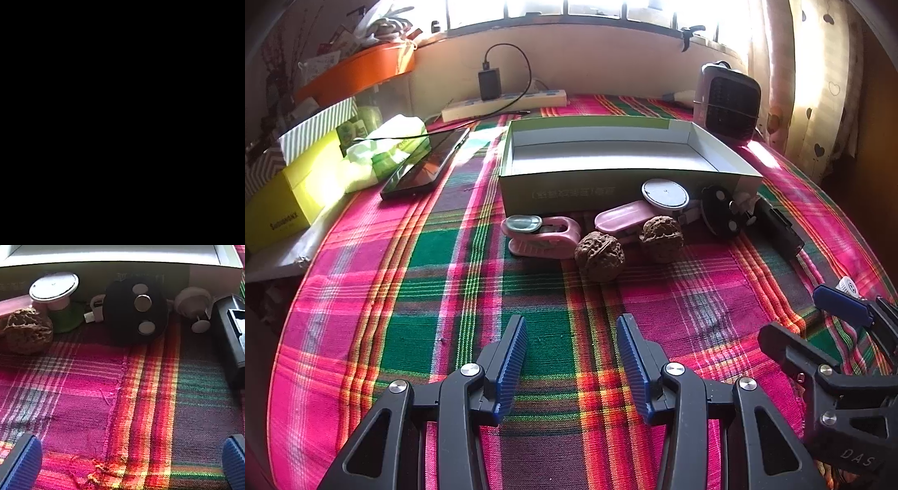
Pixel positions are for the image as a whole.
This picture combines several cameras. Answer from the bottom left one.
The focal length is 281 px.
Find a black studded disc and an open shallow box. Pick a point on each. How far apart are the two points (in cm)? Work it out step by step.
Black studded disc: at (136, 317), depth ≈ 17.2 cm
Open shallow box: at (95, 283), depth ≈ 19.5 cm
Gap in the image plane ≈ 4.1 cm
Depth gap = 19.5 - 17.2 = 2.3 cm
Total distance = sqrt(gap in the image plane^2 + depth gap^2) = sqrt(4.1^2 + 2.3^2) = 4.7 cm
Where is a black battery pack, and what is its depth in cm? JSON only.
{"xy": [243, 342], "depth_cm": 14.3}
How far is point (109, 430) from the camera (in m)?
0.13
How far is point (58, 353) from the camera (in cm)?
17.4
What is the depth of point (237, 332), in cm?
14.7
